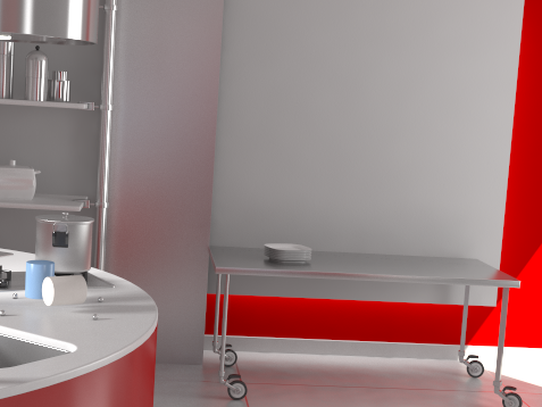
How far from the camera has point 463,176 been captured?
581cm

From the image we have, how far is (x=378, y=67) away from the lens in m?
5.69

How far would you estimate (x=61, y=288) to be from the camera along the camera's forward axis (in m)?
2.73

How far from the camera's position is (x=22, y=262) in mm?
3545

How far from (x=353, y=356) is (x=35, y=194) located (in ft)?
7.04

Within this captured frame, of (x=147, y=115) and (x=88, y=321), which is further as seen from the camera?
(x=147, y=115)

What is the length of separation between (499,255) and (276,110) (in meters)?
1.55

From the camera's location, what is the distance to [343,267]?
17.0 feet

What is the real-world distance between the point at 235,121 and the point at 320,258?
0.91 meters

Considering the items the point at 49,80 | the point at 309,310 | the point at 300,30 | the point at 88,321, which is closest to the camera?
the point at 88,321

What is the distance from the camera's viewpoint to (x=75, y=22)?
10.4 feet

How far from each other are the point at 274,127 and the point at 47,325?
126 inches

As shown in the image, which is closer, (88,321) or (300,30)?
(88,321)

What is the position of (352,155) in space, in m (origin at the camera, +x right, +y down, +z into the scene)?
(0.46, -0.27, 5.73)

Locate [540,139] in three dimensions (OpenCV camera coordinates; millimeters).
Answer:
(1631, -388, 6146)

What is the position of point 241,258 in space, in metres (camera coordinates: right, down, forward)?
(-0.15, 0.29, 5.25)

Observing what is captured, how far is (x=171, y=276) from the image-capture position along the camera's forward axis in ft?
18.4

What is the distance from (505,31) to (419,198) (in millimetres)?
1057

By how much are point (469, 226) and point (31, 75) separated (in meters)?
2.60

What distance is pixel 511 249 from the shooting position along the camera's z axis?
244 inches

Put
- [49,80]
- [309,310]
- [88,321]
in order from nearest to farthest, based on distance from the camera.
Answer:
1. [88,321]
2. [49,80]
3. [309,310]

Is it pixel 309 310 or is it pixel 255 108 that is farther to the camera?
pixel 309 310

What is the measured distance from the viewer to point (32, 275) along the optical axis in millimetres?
2826
